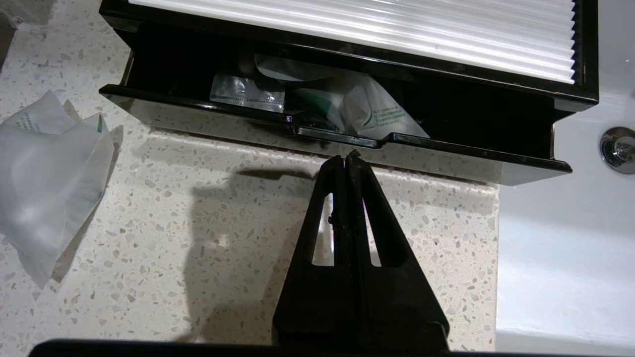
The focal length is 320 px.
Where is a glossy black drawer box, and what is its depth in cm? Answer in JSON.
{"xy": [486, 110], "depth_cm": 15.7}
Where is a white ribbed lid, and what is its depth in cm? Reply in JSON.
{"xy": [503, 35], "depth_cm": 14.2}
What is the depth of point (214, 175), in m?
0.190
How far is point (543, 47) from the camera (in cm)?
14.2
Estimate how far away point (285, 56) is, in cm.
14.1
